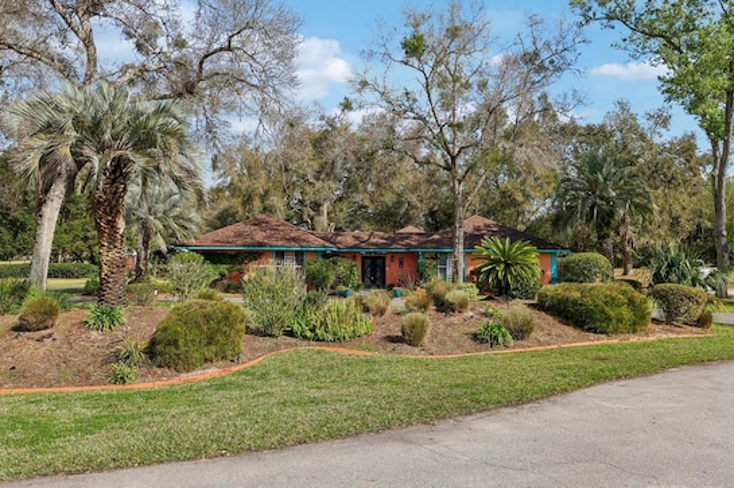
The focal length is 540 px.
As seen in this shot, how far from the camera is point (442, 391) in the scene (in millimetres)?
7338

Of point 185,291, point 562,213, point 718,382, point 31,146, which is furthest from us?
point 562,213

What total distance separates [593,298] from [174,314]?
9699 millimetres

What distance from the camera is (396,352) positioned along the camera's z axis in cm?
1068

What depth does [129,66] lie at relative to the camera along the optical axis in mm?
20660

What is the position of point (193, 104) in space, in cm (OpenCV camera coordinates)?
(-682, -546, 2098)

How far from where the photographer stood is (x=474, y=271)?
15474mm

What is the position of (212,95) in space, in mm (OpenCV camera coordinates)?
(-6108, -5854, 21114)

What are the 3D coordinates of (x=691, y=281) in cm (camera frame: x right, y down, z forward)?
(962, 111, 1625)

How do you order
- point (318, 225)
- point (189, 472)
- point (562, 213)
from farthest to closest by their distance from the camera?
point (318, 225)
point (562, 213)
point (189, 472)

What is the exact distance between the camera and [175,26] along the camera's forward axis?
67.8ft

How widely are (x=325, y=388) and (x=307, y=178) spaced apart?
37.6 metres

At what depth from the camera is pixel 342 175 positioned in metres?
45.2

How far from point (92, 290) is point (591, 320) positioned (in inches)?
857

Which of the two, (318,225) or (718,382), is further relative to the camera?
(318,225)

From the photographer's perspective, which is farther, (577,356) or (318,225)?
(318,225)

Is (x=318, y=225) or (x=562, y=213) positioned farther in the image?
(x=318, y=225)

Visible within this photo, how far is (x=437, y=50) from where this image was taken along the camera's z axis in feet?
88.5

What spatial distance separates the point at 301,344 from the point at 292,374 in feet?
6.94

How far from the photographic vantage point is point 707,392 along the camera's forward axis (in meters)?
7.57

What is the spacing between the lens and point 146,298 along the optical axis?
14.6 metres

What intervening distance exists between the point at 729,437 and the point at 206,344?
7.22m

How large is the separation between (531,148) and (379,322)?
56.6ft
